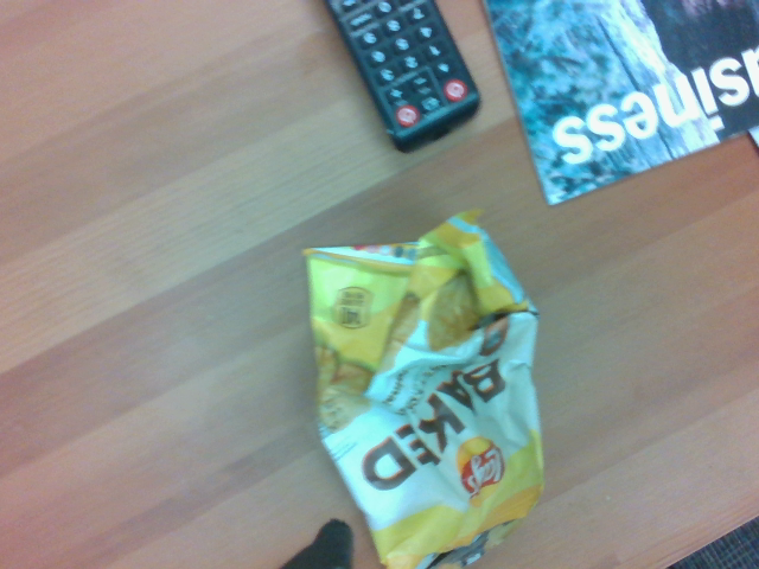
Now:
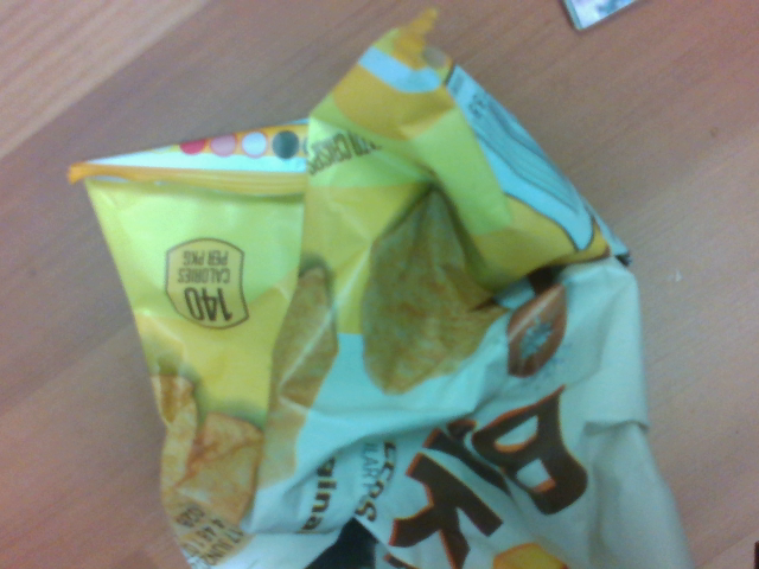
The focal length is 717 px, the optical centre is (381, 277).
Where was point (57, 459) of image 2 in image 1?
[292, 392]
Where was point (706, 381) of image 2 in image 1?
[603, 401]
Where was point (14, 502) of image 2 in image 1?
[268, 410]
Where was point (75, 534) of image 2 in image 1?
[292, 431]
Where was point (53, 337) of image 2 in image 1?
[303, 334]
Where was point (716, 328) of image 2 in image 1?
[609, 375]
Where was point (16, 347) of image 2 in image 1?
[285, 336]
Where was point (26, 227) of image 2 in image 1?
[301, 283]
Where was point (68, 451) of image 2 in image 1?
[297, 389]
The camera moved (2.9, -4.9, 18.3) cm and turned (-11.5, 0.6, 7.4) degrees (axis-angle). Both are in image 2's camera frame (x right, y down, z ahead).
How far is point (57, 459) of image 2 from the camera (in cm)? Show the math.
In image 1: (292, 392)
Lens distortion: small
Corrected for the turn = (292, 392) rotated by (11.5, -0.6, -7.4) degrees = (292, 258)
Parallax in x = 292 − 57 = 235 px
Pixels from centre = 292 − 381 = -89 px
Depth = (focal length × move right − pixels from centre × move ahead) / parallax = (717 × 2.9 − (-89) × 18.3) / 235 = (2079.3 − (-1628.7)) / 235 = 3708 / 235 = 15.8 cm
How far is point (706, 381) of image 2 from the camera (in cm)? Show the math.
In image 1: (603, 401)
Lens distortion: small
Corrected for the turn = (603, 401) rotated by (11.5, -0.6, -7.4) degrees = (597, 227)
Parallax in y = 227 − 381 = -154 px
Pixels from centre = 227 − 277 = -50 px
Depth = (focal length × move down − pixels from centre × move ahead) / parallax = (717 × (-4.9) − (-50) × 18.3) / (-154) = (-3513.3 − (-915)) / (-154) = -2598.3 / (-154) = 16.9 cm
